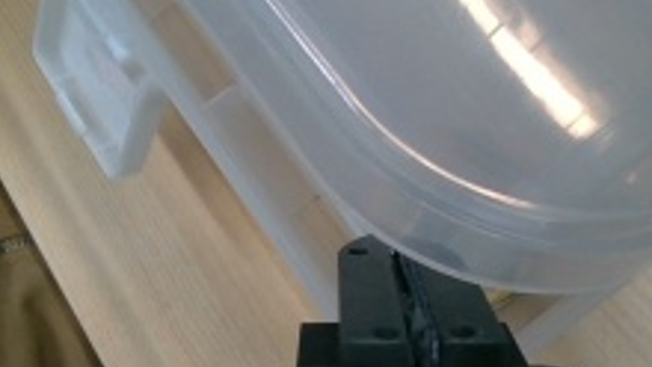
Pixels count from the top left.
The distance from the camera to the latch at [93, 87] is 23cm.
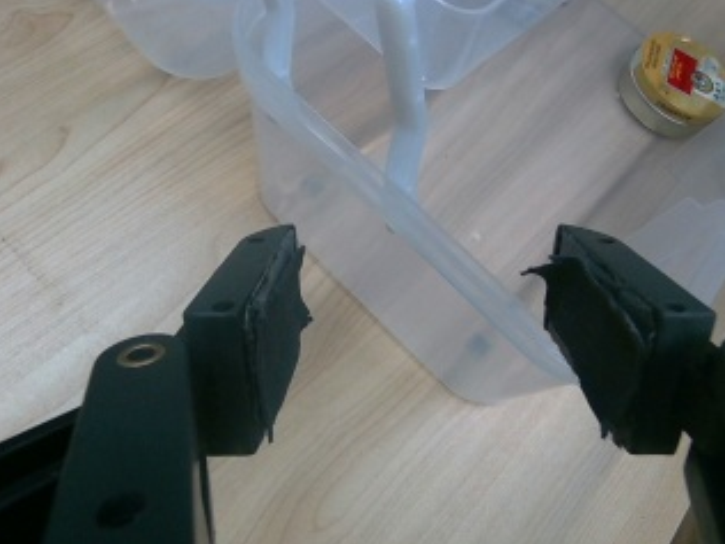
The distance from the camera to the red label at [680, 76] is 31cm.
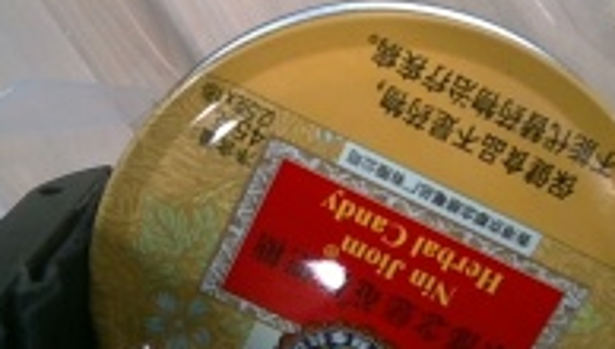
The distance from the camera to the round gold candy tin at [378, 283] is 7cm.
